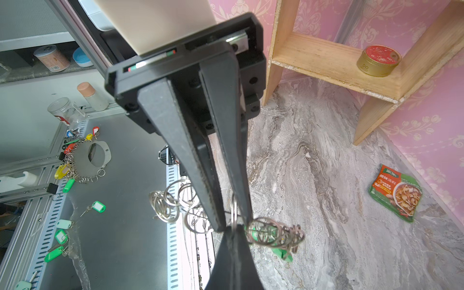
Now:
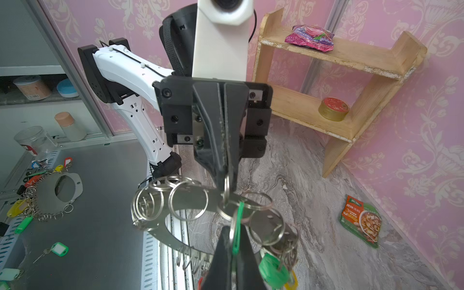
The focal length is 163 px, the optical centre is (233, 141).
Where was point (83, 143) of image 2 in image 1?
[107, 113]
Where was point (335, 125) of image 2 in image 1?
[378, 82]
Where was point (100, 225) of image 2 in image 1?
[128, 188]
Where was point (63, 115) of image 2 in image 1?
[84, 86]
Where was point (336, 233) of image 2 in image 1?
[364, 205]
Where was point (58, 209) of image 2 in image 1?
[93, 173]
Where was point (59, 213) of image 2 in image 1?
[94, 177]
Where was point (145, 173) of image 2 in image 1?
[163, 142]
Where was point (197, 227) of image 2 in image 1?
hidden
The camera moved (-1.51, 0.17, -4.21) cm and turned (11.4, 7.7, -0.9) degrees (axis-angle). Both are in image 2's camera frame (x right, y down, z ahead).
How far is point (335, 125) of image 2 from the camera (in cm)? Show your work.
Match in image 1: (378, 82)
Lens distortion: small
Corrected for the turn = (378, 82) rotated by (-11.4, -7.7, 0.9) degrees = (338, 122)
Parallax in x = 338 - 335 = 3 px, too small to triangulate
Depth by eye ~ 59.7 cm
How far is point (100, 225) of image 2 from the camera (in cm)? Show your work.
Match in image 1: (128, 188)
Lens distortion: small, but non-square pixels can throw off triangulation
Depth by eye ~ 50.7 cm
